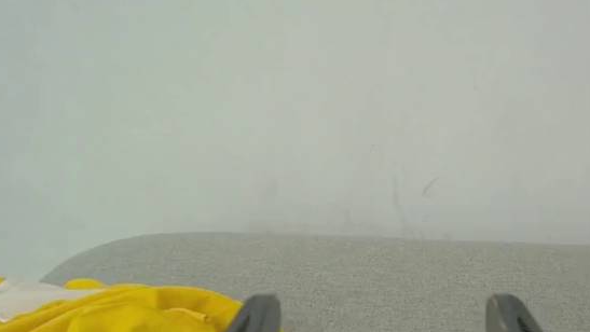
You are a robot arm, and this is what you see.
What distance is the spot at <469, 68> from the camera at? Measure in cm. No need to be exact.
I'd estimate 49 cm.
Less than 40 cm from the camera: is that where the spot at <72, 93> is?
No
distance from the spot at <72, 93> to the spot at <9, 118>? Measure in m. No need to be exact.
That's roughly 0.09 m.
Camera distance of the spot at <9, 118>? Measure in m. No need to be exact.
Maybe 0.65 m.
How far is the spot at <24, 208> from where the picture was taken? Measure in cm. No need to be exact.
Maybe 70 cm.
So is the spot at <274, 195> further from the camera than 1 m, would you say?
No
